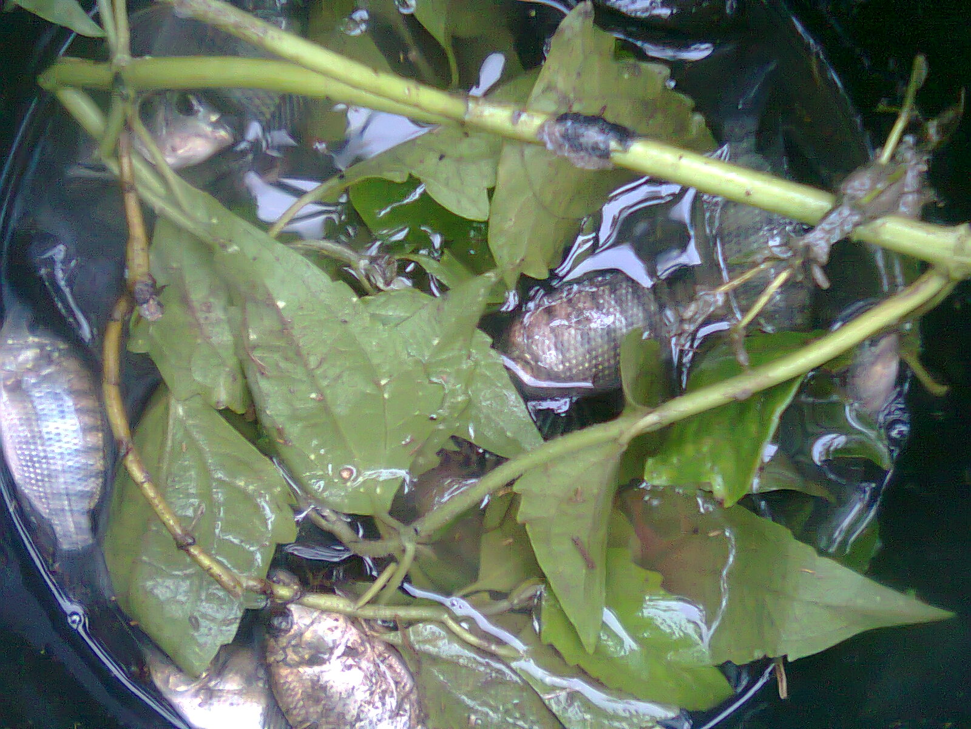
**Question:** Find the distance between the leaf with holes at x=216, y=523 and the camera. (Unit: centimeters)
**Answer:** 25.4cm.

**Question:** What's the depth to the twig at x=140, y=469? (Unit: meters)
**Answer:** 0.242m.

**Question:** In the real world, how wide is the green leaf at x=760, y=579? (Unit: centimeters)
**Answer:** 5.0cm.

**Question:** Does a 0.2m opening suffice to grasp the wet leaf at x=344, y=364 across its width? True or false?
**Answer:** True.

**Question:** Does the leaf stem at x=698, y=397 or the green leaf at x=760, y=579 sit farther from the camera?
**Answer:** The green leaf.

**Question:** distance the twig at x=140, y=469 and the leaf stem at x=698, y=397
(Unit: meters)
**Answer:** 0.170m.

